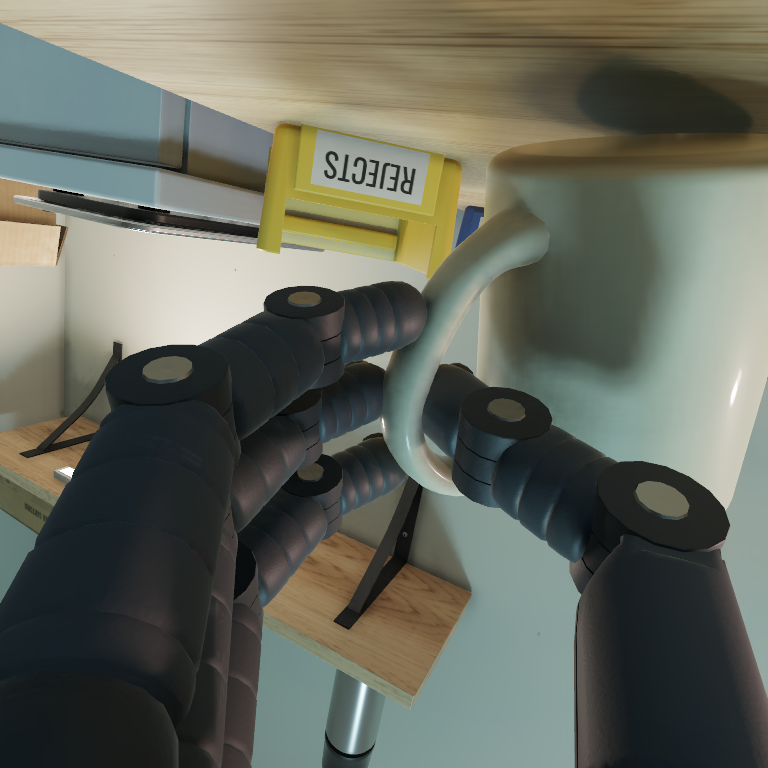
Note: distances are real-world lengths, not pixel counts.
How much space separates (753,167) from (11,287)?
3.878 feet

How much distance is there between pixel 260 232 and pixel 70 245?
3.251 feet

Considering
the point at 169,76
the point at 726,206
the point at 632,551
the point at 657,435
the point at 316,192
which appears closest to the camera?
the point at 632,551

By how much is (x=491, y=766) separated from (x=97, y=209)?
91.9cm

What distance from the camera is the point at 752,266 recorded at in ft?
0.351

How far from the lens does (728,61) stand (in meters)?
0.099

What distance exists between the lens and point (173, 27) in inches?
5.44

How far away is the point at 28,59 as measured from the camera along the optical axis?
0.339 meters

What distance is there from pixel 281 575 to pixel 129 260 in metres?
1.013

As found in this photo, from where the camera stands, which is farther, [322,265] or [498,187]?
[322,265]

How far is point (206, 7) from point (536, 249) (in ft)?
0.309

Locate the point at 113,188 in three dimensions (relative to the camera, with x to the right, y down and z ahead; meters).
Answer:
(-0.160, -0.116, 0.308)

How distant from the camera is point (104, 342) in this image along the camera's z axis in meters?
1.044

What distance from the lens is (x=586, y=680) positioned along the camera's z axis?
0.070 m

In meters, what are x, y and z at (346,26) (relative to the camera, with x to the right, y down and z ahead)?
(-0.008, -0.080, 0.116)

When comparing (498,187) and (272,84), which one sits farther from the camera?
(272,84)

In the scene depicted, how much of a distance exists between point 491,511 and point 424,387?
0.656 metres

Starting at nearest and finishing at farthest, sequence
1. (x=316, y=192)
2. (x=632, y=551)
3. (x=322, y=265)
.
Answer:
(x=632, y=551)
(x=316, y=192)
(x=322, y=265)

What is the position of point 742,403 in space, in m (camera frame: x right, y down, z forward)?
(0.086, 0.005, 0.125)

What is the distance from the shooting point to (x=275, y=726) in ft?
3.317

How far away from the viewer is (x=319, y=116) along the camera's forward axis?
0.217 meters

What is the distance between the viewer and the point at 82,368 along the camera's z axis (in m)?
1.090

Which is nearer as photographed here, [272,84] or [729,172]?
[729,172]
